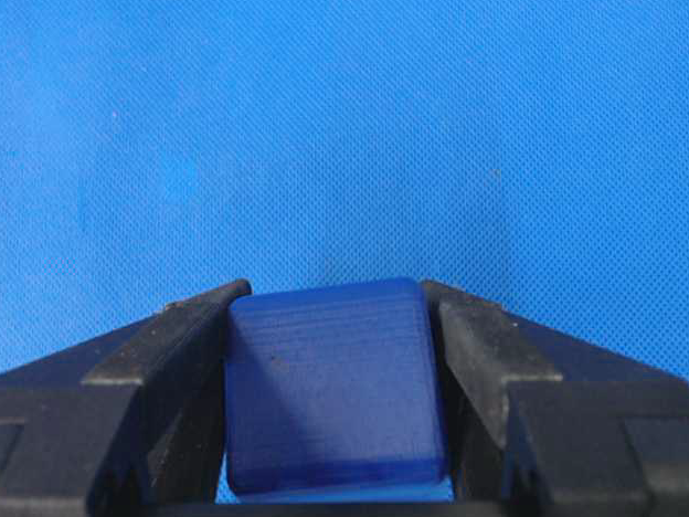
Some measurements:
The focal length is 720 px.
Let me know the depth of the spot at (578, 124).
As far as I can tell, the spot at (578, 124) is 20.9 centimetres from the camera.
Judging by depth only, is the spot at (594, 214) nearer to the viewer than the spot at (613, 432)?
no
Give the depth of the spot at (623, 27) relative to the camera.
The z-distance from the camera to the spot at (623, 27) is 21.4 centimetres.
